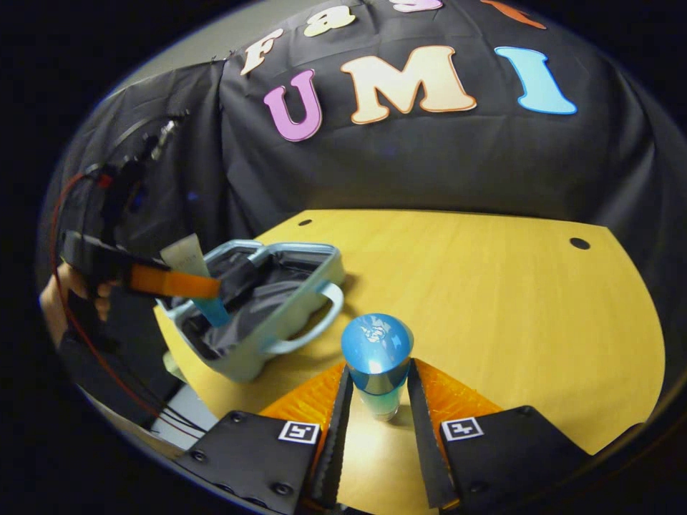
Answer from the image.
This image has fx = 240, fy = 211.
Q: Find the distance between the point at (425, 281) and the point at (329, 181). Measure in m. Return JSON.
A: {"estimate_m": 0.562}
Q: Depth estimate for the point at (364, 106), please. Measure in m. Return JSON.
A: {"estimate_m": 0.558}
Q: How far does the point at (325, 134) sit from the point at (426, 258)? Measure in m. Return JSON.
A: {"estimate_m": 0.574}
Q: What's the 3D distance the point at (399, 227) to the point at (510, 254)? Measure in m. Return JSON.
A: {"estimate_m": 0.310}
Q: Can you tell how far the point at (329, 181) is from the camera? Measure in m. Return JSON.
A: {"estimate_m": 0.780}
Q: Tell me the distance between the camera and the point at (426, 258). Measure in m. Return JSON.
A: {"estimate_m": 0.456}
